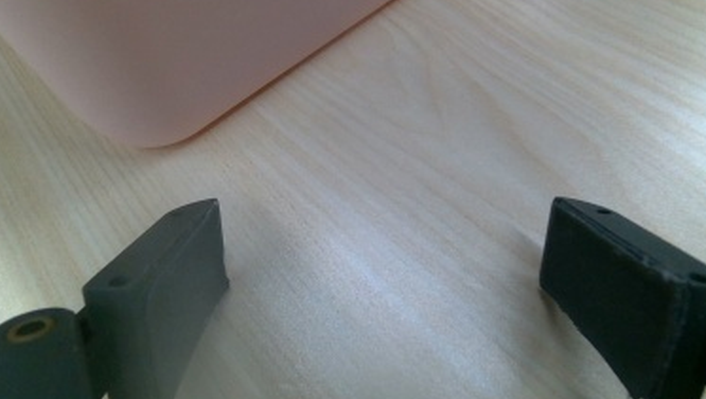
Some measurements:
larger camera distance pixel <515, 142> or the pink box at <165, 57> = pixel <515, 142>
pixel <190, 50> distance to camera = 0.102 m
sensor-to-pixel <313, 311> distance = 0.101 m
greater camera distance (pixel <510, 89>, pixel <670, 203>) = pixel <510, 89>
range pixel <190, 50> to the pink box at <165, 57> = 0.007 m
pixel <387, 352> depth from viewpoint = 0.096 m
